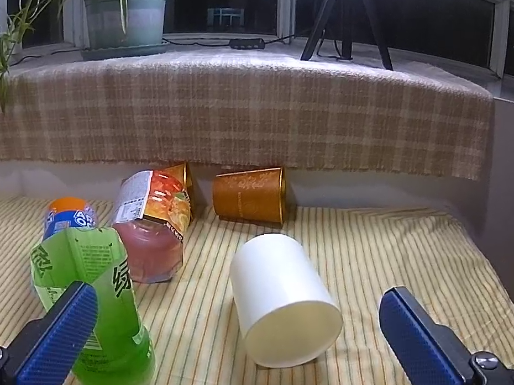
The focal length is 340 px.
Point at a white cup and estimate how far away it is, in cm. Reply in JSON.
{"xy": [282, 301], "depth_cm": 21.3}
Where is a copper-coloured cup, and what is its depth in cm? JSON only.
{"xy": [249, 194], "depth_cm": 40.4}
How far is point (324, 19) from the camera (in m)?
0.419
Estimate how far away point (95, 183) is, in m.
0.465
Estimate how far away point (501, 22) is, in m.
0.949
